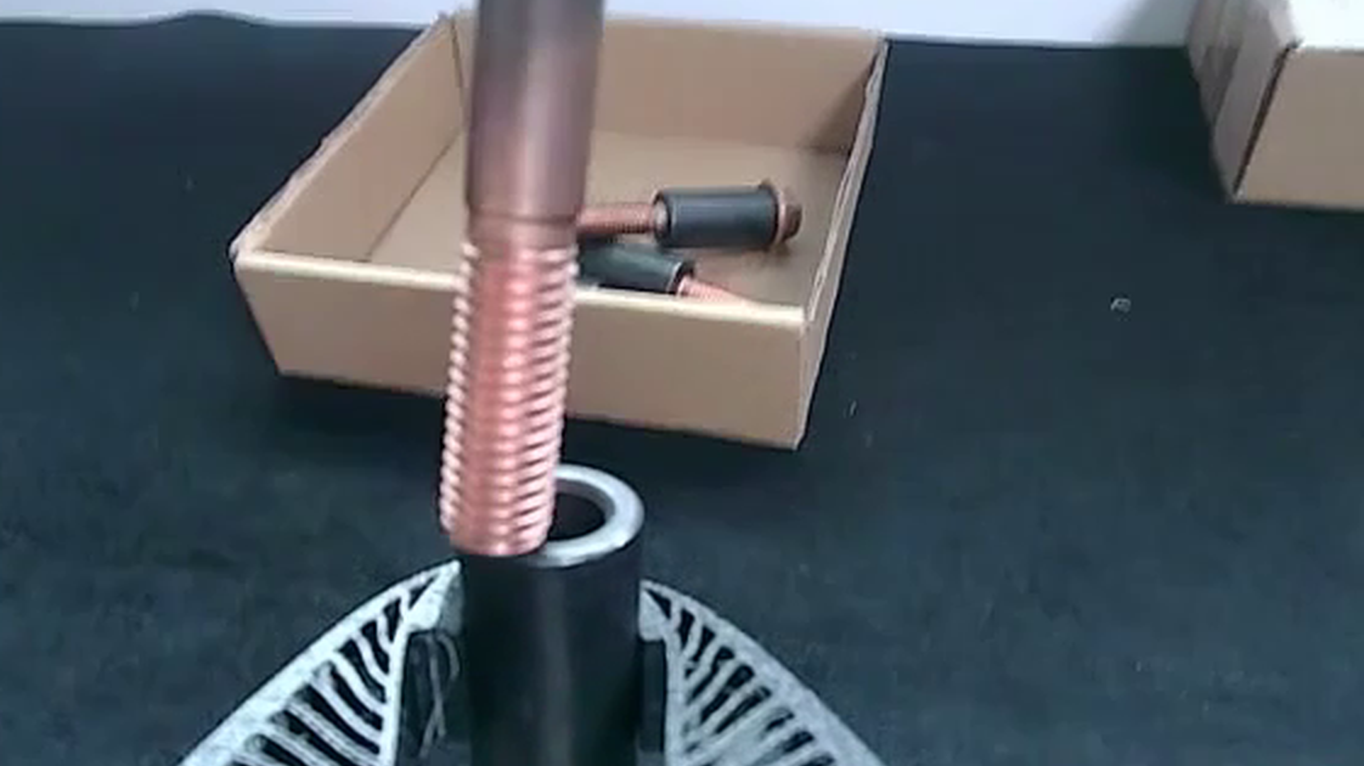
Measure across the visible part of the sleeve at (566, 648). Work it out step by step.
Physical span ≈ 1.9 cm
Endpoints: (463, 648), (643, 648)
Apparent span = 643 - 463 = 180 px
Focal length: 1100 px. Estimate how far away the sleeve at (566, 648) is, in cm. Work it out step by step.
Depth = focal length · physical span / apparent span = 1100 · 1.9 / 180 = 11.6 cm
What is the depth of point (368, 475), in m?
0.292
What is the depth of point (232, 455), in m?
0.304
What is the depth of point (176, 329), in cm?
35.2
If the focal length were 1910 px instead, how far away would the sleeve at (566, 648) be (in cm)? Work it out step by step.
Depth = focal length · physical span / apparent span = 1910 · 1.9 / 180 = 20.2 cm
